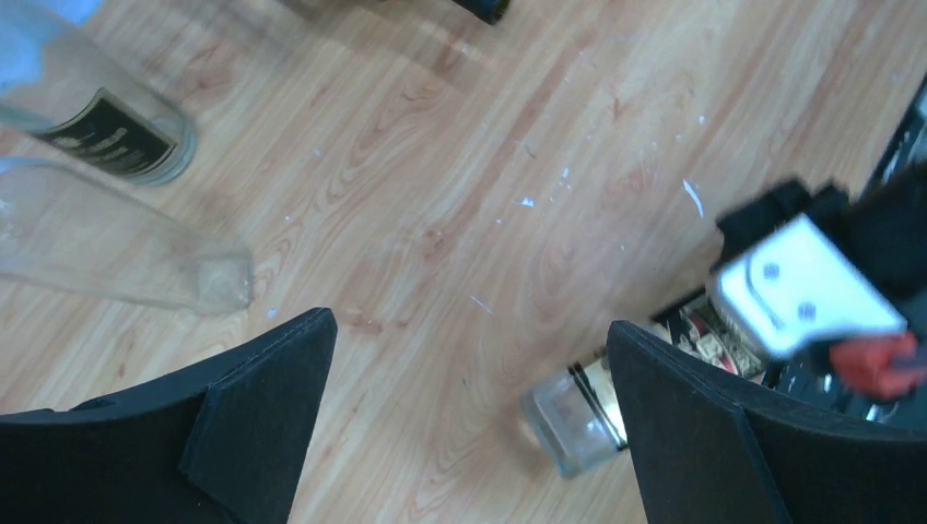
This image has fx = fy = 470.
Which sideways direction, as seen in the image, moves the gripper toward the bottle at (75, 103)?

Left

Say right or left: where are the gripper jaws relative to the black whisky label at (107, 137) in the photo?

Right

